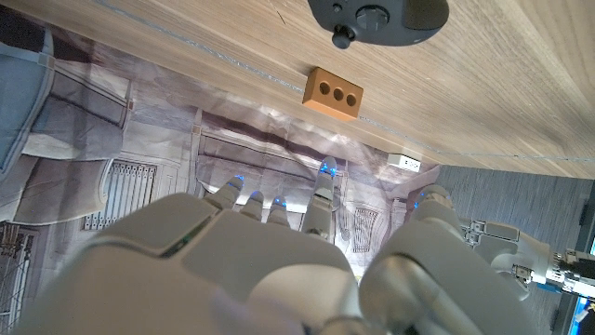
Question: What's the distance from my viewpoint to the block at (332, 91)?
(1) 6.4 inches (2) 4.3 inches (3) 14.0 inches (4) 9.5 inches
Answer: 3

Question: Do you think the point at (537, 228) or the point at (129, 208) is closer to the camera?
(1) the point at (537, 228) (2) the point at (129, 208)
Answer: 2

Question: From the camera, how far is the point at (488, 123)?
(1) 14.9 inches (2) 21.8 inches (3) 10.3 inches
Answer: 1

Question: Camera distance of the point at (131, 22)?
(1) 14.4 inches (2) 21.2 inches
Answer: 1

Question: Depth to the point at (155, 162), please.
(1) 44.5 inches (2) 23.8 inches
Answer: 2

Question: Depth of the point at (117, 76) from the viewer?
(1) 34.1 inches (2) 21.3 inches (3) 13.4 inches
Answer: 2

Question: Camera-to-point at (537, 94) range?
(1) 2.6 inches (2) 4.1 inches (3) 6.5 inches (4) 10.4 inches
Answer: 4

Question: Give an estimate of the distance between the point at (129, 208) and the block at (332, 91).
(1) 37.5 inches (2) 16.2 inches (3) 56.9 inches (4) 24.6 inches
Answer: 4

